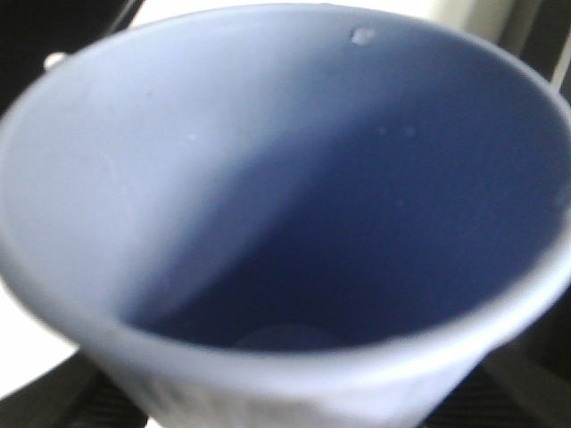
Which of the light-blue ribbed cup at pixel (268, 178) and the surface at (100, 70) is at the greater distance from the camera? The light-blue ribbed cup at pixel (268, 178)
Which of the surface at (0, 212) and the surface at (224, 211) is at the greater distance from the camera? The surface at (224, 211)
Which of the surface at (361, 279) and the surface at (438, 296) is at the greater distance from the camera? The surface at (361, 279)
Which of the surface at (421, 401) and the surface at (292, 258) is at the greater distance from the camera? The surface at (292, 258)
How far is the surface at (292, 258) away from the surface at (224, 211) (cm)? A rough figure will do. About 3 centimetres
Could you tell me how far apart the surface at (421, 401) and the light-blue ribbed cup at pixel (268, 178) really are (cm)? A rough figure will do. About 7 centimetres
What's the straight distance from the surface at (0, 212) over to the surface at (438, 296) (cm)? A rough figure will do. About 9 centimetres
